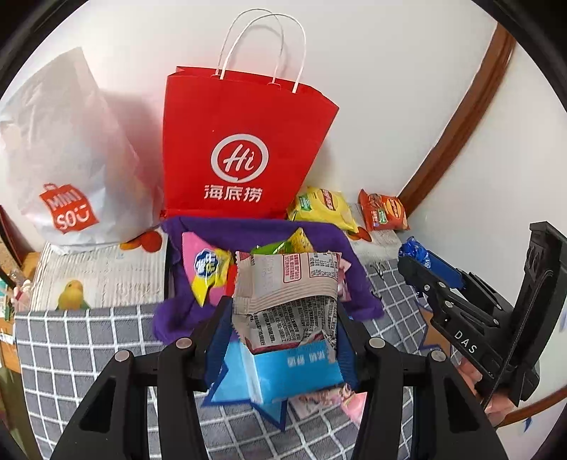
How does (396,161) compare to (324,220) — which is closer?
(324,220)

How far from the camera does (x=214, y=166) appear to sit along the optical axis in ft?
0.958

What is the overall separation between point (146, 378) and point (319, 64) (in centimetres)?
43.9

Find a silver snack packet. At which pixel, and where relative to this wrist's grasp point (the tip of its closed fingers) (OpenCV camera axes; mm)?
[287,297], offset (4, -10, -29)

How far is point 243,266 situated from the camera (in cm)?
11.6

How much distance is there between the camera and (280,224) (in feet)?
1.348

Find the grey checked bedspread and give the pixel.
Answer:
[82, 347]

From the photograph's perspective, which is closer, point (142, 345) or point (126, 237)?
point (142, 345)

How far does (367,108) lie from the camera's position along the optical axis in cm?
36.9

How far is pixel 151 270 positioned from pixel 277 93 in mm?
314

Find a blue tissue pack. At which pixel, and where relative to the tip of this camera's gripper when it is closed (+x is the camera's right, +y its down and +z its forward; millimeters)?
(293, 368), offset (17, 105, 91)

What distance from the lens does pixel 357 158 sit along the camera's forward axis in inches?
18.99

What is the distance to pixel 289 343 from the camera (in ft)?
0.346

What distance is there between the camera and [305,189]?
18.77 inches

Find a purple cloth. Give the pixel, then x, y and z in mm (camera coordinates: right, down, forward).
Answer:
(269, 230), at (-19, -29, 408)

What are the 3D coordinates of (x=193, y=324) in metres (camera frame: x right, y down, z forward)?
(-0.116, 0.106, 0.266)

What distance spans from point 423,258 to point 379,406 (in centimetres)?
17.9

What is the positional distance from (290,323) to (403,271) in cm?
11.9

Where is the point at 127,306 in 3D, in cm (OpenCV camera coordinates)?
(-21.4, 8.5, 24.4)

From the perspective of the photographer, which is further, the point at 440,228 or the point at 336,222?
the point at 440,228

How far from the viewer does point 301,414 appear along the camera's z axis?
231 millimetres

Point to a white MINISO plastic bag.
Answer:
[67, 170]

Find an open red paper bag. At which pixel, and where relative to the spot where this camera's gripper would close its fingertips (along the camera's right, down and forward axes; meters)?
(245, 149), offset (-0.048, -0.171, 0.151)
